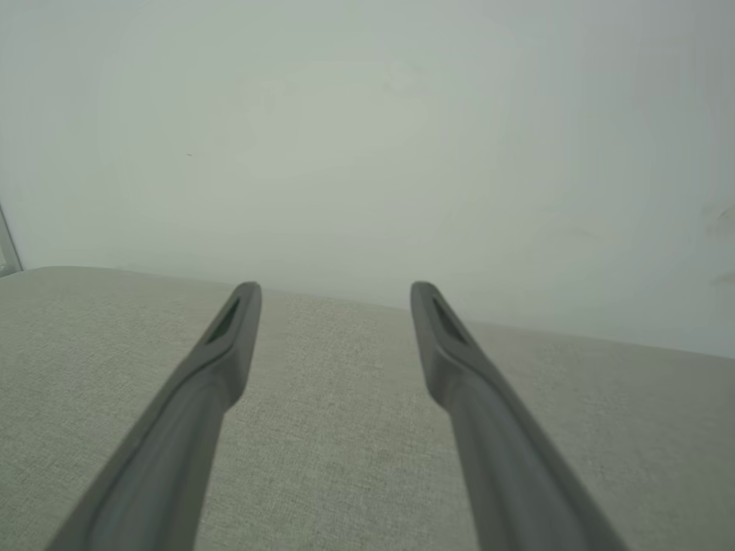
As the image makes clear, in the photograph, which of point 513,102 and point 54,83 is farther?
point 54,83

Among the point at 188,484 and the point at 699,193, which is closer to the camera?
the point at 188,484

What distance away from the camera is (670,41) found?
18.16 inches

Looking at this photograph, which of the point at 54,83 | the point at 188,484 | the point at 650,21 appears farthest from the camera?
the point at 54,83

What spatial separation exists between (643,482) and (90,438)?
0.379m

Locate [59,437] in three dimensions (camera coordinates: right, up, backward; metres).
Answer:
(-0.227, -0.120, -0.252)

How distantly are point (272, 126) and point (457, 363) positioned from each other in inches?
24.00

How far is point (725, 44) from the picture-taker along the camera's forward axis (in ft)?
1.479

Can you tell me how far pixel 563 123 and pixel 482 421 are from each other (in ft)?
1.829

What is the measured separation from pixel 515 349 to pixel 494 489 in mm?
357

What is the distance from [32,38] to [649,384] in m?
1.089

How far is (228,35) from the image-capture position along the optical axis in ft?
1.847

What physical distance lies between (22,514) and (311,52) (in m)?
0.603

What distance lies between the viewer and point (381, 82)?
1.785ft

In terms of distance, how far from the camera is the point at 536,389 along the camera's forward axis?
0.332 m

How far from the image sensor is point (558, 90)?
1.657 ft

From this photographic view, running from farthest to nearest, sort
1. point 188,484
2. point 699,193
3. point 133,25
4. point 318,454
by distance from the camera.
1. point 133,25
2. point 699,193
3. point 318,454
4. point 188,484

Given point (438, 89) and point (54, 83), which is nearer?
point (438, 89)

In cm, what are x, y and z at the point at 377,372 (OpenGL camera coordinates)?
(0.8, -8.6, -34.0)

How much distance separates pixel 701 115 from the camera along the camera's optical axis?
48.4 cm

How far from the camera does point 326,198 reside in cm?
62.8

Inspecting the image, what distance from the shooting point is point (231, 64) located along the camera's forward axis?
578 mm

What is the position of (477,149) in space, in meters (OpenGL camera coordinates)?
(0.156, 0.181, -0.553)
